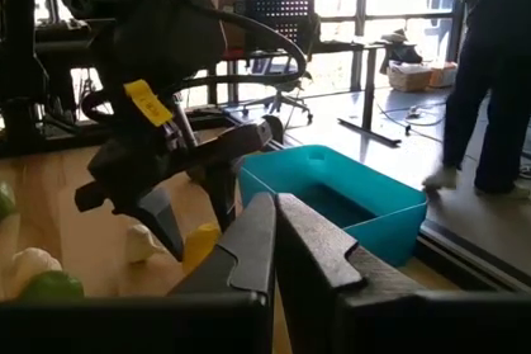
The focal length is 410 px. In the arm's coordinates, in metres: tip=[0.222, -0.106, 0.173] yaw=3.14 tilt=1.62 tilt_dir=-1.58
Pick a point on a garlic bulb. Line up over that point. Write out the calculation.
Garlic bulb: at (32, 262)
Where the gripper would land: below the image
Offset right in the image ≈ -0.183 m
Offset up in the image ≈ 0.197 m
Image right, in the arm's axes = (cos(yaw), sin(yaw)) = (cos(3.14), sin(3.14)) = (-1.000, 0.002)
Image up, in the arm's axes = (-sin(yaw), cos(yaw)) = (-0.002, -1.000)
Move = offset right * image right + offset up * image up = -0.183 * (-1.000, 0.002) + 0.197 * (-0.002, -1.000) = (0.183, -0.197) m
Target = tip + move = (0.222, -0.106) + (0.183, -0.197) = (0.405, -0.303) m
Distance to move = sqrt(0.183^2 + (-0.197)^2) = 0.269 m
Already lined up (within 0.02 m)? 0.269 >= 0.02, so no
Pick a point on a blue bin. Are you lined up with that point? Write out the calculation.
Blue bin: at (366, 202)
Where the gripper would land: below the image
Offset right in the image ≈ 0.131 m
Offset up in the image ≈ 0.316 m
Image right, in the arm's axes = (cos(yaw), sin(yaw)) = (cos(3.14), sin(3.14)) = (-1.000, 0.002)
Image up, in the arm's axes = (-sin(yaw), cos(yaw)) = (-0.002, -1.000)
Move = offset right * image right + offset up * image up = 0.131 * (-1.000, 0.002) + 0.316 * (-0.002, -1.000) = (-0.132, -0.316) m
Target = tip + move = (0.222, -0.106) + (-0.132, -0.316) = (0.090, -0.422) m
Distance to move = sqrt((-0.132)^2 + (-0.316)^2) = 0.342 m
Lined up (within 0.02 m)? 0.342 >= 0.02, so no
